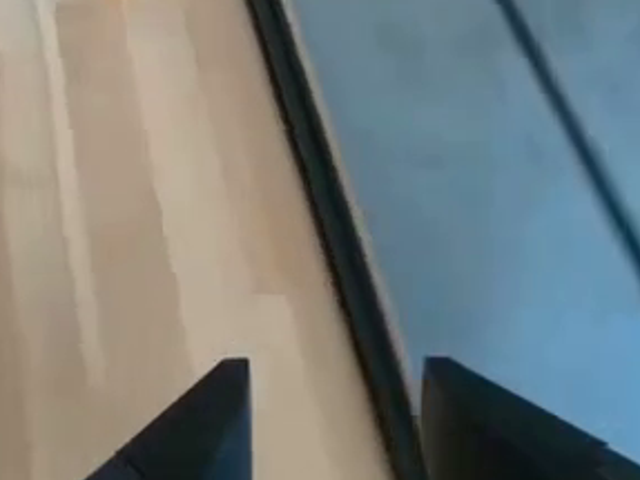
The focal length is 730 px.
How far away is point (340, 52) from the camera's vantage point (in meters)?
1.810

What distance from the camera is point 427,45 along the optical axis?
6.428 feet

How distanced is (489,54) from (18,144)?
5.840 ft

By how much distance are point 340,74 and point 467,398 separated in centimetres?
172.4

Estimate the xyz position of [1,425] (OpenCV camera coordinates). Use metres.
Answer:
(-0.166, 0.096, 0.357)

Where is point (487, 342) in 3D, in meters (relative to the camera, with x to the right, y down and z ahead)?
(0.344, 0.215, 1.515)

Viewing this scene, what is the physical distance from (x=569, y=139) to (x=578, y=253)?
0.364 metres

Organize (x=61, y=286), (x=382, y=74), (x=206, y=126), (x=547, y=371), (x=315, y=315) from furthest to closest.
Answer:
(x=382, y=74) → (x=547, y=371) → (x=206, y=126) → (x=315, y=315) → (x=61, y=286)

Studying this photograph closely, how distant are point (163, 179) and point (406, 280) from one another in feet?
3.559

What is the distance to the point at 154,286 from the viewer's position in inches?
16.79

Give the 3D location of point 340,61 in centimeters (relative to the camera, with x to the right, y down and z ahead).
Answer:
(4.4, -43.3, 179.5)

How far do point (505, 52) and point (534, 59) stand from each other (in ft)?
0.315

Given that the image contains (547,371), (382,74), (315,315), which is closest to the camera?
(315,315)

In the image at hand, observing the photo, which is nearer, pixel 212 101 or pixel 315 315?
pixel 315 315

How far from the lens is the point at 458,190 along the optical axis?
5.617ft

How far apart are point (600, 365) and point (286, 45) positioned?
4.275 ft

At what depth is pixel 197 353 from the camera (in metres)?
0.413

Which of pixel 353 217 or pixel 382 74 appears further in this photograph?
pixel 382 74

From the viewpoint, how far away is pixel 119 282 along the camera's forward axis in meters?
0.421

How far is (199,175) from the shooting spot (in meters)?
0.478

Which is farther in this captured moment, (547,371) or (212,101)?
(547,371)

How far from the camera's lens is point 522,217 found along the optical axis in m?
1.752

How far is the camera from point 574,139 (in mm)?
1978
